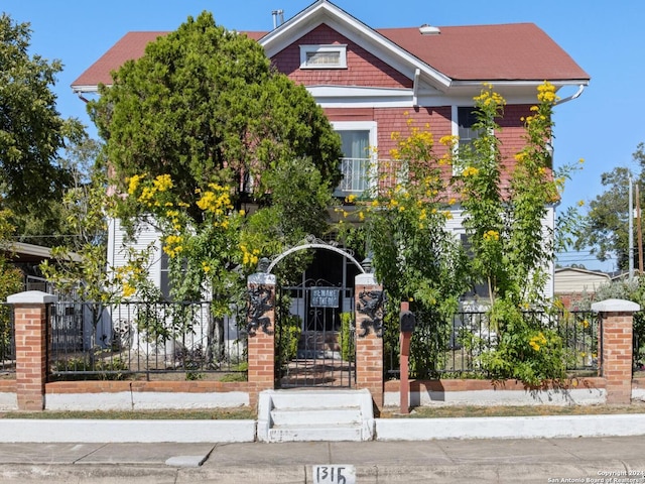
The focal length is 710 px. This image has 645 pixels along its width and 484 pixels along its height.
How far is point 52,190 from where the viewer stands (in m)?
18.6

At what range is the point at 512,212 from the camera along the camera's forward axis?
10133mm

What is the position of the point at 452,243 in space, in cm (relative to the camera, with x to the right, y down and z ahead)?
(187, 2, 1032)

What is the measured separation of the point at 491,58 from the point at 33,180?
11.6 meters

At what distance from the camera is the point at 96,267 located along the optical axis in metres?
11.5

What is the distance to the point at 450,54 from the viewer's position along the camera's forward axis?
58.7 ft

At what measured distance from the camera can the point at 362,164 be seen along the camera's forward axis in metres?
16.2

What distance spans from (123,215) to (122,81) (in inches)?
91.0

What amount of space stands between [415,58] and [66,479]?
38.0ft

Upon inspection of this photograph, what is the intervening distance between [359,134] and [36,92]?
25.7ft

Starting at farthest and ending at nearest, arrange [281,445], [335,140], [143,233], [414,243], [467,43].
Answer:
1. [467,43]
2. [143,233]
3. [335,140]
4. [414,243]
5. [281,445]

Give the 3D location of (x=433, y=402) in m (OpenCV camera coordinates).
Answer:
(1.55, 2.23, 9.91)

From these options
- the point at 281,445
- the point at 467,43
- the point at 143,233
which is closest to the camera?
the point at 281,445

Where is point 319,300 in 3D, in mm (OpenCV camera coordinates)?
(-36, 847, 10250)

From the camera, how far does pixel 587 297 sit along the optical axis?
14.2m

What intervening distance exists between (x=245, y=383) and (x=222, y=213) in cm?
248

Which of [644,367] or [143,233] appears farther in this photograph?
[143,233]

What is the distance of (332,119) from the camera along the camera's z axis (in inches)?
640

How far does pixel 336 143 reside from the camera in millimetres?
12766

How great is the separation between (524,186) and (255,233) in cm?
389

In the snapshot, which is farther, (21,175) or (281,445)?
(21,175)

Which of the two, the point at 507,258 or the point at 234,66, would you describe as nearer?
the point at 507,258

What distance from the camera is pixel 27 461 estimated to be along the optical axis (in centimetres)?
771
